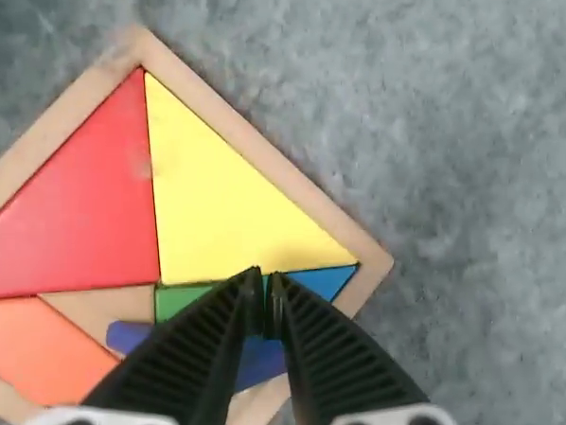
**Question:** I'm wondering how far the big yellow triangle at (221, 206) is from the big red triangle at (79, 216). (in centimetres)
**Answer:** 4.5 centimetres.

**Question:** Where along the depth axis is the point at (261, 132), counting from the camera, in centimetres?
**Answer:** 15.8 centimetres.

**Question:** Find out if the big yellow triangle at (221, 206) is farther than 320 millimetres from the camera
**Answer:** No.

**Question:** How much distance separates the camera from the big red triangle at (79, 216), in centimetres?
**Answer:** 14.0 centimetres.

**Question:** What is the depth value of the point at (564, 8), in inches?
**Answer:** 7.1 inches.

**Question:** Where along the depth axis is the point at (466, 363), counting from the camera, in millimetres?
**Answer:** 180 millimetres.

